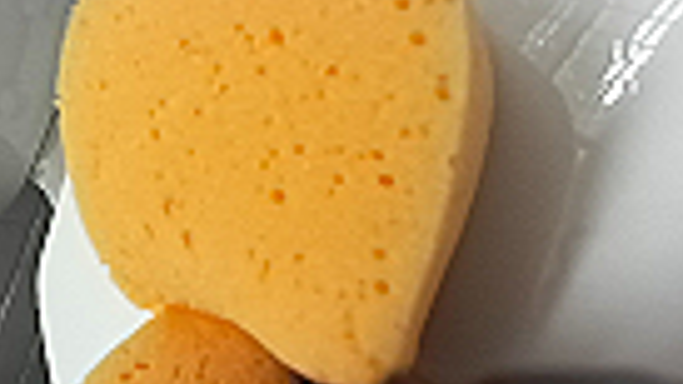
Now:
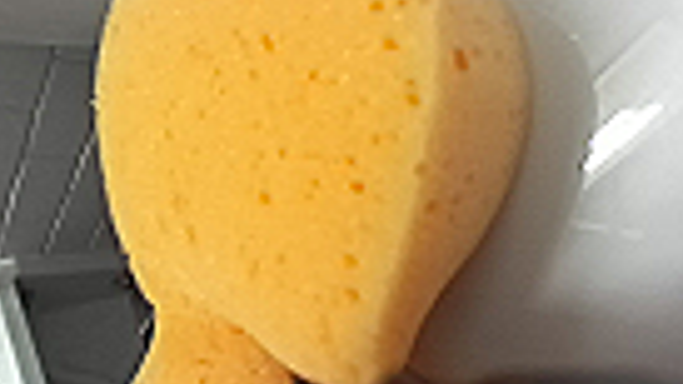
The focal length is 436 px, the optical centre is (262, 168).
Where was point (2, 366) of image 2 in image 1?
out of view
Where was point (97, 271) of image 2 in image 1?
out of view
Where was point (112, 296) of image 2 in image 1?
out of view
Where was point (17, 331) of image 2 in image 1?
out of view
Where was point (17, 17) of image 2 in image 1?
out of view
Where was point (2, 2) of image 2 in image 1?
out of view
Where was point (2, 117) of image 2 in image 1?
out of view
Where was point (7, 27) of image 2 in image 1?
out of view
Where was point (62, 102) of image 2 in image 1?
out of view
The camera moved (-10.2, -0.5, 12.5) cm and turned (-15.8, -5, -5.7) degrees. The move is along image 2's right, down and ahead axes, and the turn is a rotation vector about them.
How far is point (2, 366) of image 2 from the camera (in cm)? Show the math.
In image 1: out of view, so can't triangulate
Depth ≈ 67.2 cm
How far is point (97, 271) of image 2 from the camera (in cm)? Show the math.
In image 1: out of view, so can't triangulate
Depth ≈ 82.8 cm
